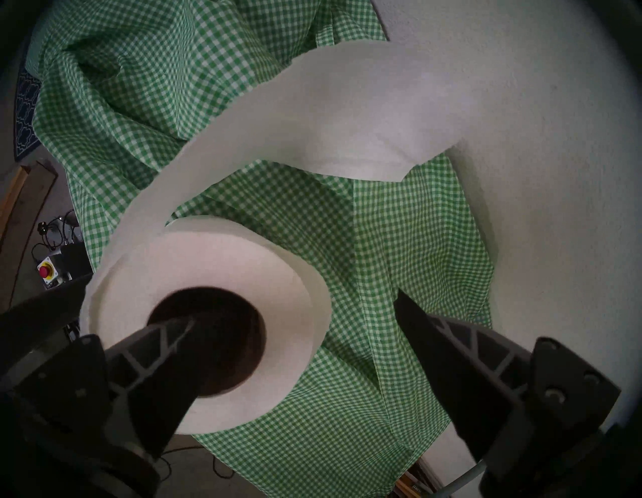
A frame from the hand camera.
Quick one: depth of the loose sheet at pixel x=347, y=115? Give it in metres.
I'd say 0.131 m.
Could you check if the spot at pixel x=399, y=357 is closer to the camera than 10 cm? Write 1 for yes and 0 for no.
0
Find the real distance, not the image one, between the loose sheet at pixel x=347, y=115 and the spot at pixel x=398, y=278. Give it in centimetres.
Roughly 14.8 cm in a straight line.
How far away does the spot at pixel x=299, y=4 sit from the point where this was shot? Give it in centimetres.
About 16.5 cm from the camera.
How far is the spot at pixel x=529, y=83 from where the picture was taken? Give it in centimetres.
15.0 cm, roughly.
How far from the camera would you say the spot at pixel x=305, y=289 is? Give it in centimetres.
The camera is 9.9 cm from the spot at pixel x=305, y=289.
